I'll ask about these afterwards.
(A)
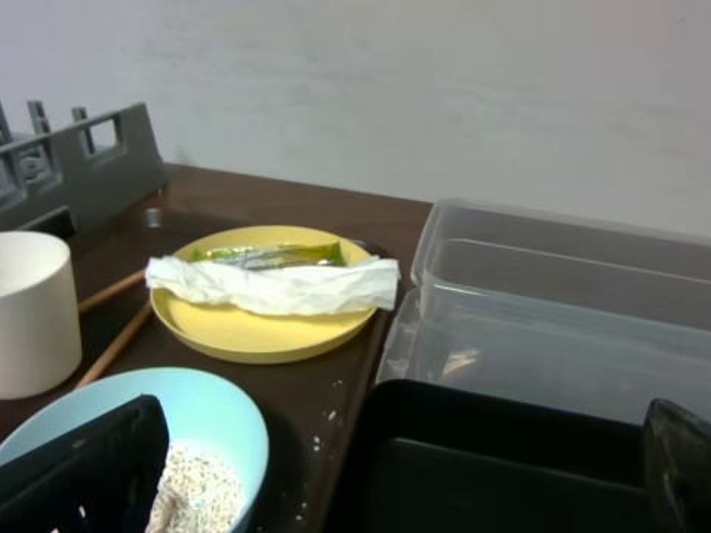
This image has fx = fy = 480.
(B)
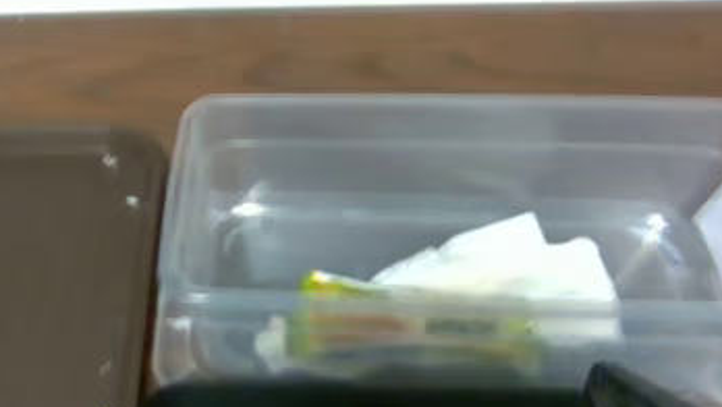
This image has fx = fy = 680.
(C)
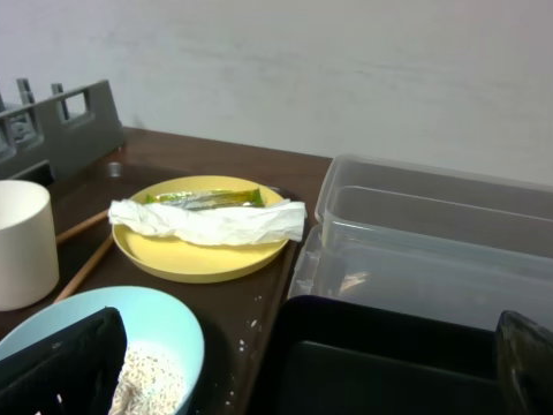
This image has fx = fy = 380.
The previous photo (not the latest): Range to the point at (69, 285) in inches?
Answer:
15.6 inches.
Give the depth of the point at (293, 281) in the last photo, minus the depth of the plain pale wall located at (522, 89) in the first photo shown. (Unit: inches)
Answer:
-6.6 inches.
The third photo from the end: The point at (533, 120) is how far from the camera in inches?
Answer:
20.7 inches.
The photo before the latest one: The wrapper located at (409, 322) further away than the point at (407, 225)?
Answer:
Nope.
